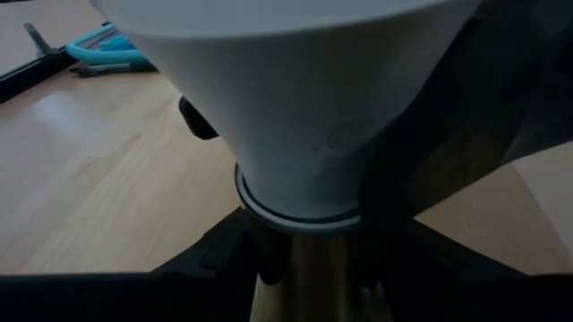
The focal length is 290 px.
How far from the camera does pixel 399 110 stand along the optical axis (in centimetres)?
5.4

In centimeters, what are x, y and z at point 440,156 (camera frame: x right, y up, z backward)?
(3.1, 0.1, -5.8)

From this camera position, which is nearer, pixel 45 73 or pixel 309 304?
pixel 309 304

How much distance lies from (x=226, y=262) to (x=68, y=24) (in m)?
0.712

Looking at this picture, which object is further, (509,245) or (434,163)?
(509,245)

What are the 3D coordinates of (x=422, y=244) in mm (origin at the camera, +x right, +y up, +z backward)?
(33, -20, -71)

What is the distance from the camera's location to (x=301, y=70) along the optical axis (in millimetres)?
41

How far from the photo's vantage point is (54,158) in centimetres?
23.1

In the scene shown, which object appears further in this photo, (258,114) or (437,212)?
(437,212)

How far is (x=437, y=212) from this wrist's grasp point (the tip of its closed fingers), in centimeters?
7.8

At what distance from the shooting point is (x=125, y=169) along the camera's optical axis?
0.686 ft

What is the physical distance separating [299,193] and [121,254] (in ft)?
0.436

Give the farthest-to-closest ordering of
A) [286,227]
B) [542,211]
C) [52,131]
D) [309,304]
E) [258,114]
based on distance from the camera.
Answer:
1. [52,131]
2. [542,211]
3. [309,304]
4. [286,227]
5. [258,114]

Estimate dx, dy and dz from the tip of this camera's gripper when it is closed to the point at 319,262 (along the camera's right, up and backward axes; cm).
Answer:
(0.3, -2.3, -1.4)

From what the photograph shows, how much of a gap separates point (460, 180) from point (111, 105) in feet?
1.064

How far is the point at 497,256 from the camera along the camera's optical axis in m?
0.128

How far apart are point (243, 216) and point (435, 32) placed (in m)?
0.068

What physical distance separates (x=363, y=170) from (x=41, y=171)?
25.9 centimetres

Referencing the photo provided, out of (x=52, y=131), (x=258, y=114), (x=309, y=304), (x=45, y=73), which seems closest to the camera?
(x=258, y=114)

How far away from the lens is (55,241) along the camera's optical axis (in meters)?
0.165

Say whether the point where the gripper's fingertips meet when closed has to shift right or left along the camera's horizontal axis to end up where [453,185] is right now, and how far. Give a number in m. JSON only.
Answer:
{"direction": "right", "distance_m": 0.028}

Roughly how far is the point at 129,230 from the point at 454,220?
17.6cm

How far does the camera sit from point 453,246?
70 millimetres

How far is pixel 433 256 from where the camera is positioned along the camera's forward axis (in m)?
0.065

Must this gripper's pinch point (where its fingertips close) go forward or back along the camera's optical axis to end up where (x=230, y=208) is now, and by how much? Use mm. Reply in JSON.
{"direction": "forward", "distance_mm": 59}

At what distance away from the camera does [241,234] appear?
0.079m

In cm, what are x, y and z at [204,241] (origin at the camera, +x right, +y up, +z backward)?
(-2.1, -2.0, -7.2)
